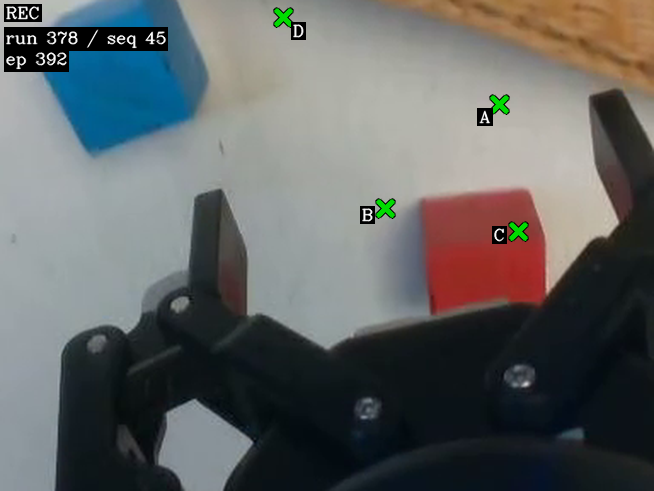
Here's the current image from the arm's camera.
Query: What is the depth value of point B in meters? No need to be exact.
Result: 0.48 m.
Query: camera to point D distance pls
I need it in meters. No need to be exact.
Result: 0.44 m.
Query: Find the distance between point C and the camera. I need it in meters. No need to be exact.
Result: 0.44 m.
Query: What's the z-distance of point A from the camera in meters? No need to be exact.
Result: 0.46 m.
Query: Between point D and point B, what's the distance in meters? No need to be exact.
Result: 0.10 m.
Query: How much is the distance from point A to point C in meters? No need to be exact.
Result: 0.06 m.
